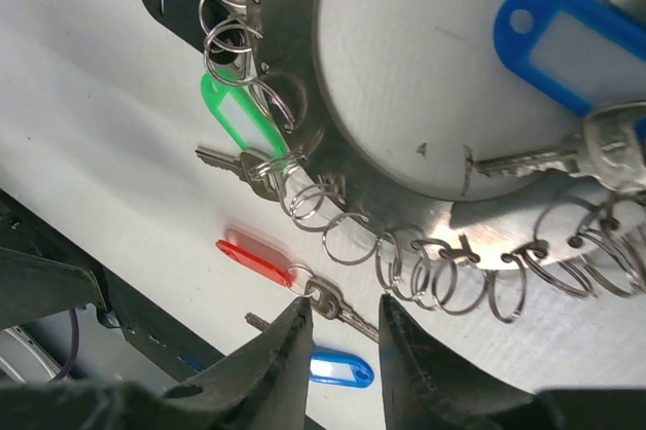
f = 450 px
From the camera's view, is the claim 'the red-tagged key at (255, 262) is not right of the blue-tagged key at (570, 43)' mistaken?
no

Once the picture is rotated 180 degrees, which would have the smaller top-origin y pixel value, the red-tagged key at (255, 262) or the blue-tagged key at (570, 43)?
the red-tagged key

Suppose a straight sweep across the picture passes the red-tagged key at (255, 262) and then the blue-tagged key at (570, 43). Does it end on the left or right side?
right

